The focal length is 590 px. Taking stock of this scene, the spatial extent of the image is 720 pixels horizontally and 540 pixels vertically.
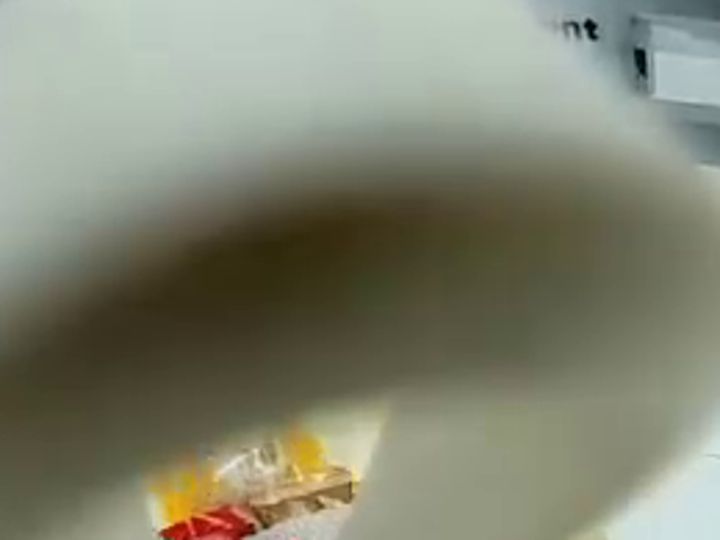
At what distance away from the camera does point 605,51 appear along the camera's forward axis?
2.140 m

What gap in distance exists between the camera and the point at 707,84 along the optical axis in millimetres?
1609

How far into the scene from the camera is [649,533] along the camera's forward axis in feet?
0.692

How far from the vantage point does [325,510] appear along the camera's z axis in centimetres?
20.2

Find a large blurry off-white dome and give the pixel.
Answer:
(306, 217)

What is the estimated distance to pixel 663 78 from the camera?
1.645m

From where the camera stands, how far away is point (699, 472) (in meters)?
0.238

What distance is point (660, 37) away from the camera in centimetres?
165.6

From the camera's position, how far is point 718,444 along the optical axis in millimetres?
254
